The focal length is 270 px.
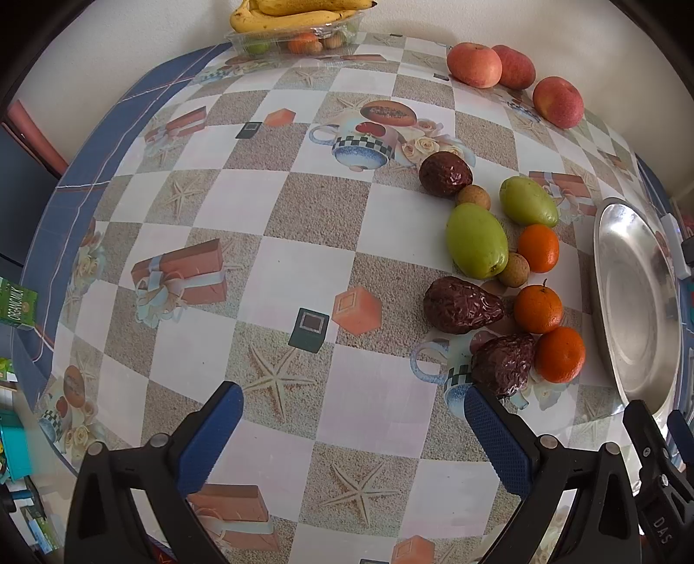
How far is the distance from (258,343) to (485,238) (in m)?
0.153

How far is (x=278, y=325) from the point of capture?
0.532ft

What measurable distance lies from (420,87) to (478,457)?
35.1 cm

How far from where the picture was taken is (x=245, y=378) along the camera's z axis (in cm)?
15.5

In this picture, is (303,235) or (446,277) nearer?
(446,277)

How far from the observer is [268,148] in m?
0.197

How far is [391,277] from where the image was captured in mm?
170

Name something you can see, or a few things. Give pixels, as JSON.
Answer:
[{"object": "dish", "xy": [637, 313]}]

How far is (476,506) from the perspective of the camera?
0.132 metres

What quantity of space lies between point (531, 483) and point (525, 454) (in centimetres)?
1.0

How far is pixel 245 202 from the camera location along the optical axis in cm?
18.4

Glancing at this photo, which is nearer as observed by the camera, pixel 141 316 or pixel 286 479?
pixel 286 479

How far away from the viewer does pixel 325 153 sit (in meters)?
0.195

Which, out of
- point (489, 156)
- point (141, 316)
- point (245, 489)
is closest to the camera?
point (245, 489)

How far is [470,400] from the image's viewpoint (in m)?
0.102

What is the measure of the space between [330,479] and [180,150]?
322mm

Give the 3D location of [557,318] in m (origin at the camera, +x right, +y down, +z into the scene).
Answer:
(0.135, 0.008, 0.137)

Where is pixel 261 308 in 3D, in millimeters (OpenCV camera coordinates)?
(-58, 2, 165)
